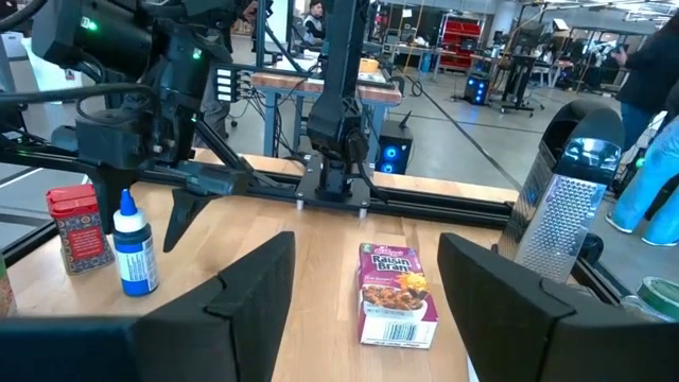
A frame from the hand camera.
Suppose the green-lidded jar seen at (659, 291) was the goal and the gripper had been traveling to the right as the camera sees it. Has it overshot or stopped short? stopped short
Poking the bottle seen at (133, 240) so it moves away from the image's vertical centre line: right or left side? right
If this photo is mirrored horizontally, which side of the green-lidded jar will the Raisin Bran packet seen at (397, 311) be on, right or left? right
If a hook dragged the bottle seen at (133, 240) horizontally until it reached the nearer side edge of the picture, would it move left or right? left
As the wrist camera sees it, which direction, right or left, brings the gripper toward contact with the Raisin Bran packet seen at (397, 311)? right
